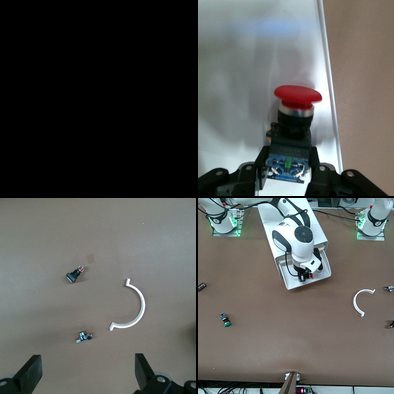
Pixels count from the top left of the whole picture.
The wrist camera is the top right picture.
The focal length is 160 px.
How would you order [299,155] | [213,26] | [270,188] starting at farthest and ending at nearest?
1. [270,188]
2. [213,26]
3. [299,155]

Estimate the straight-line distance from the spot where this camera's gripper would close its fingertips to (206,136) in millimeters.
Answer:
92

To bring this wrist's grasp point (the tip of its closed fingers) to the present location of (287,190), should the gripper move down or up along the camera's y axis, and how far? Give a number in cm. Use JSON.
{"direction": "down", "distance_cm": 4.2}

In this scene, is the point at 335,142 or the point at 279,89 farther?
the point at 335,142

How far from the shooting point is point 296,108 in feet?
0.411

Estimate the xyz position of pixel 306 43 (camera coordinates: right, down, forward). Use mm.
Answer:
(10, -52, 149)

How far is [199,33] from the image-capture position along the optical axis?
15.0cm

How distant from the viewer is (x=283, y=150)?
0.423ft

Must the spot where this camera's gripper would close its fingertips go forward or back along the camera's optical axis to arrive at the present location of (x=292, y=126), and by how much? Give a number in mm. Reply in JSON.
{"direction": "back", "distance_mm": 36}

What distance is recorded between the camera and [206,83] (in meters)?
0.159

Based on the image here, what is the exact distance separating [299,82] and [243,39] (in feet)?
0.219

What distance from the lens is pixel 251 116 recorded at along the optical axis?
0.164 m

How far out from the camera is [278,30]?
0.147m

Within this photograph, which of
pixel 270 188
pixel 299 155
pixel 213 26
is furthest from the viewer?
pixel 270 188

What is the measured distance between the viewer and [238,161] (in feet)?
0.573

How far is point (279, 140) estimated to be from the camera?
130mm

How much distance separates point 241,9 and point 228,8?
12 millimetres

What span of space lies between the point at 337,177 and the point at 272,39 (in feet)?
0.423

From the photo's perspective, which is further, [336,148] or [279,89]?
[336,148]

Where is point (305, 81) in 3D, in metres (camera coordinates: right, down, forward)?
(0.010, -0.017, 0.156)

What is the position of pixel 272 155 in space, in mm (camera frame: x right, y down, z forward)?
(-20, 48, 130)

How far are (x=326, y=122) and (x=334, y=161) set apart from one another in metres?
0.045

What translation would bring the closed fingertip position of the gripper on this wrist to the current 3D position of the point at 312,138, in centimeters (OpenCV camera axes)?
(2.3, -1.8, 0.2)

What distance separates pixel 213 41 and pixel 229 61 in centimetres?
2.2

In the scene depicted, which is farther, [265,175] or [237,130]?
[237,130]

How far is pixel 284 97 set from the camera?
129 millimetres
